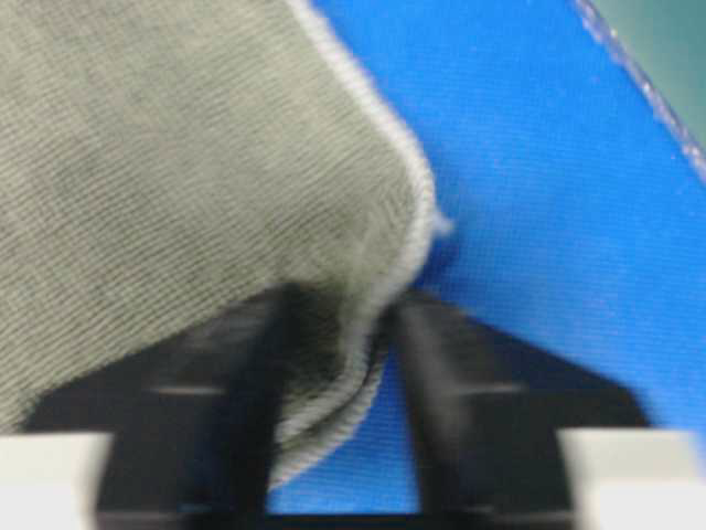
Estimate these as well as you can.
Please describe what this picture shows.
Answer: A close-up, blurry view shows dark gripper fingers at the pale edge of a grey-green ribbed cloth lying on a bright blue surface.
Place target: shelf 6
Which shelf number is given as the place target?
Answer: The place target is shelf 6.
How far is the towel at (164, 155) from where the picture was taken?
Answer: Approximately 17.6 cm
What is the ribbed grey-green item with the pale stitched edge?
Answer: A piece of cloth
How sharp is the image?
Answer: Blurry and low in detail
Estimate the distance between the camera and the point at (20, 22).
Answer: Approximately 17.7 cm
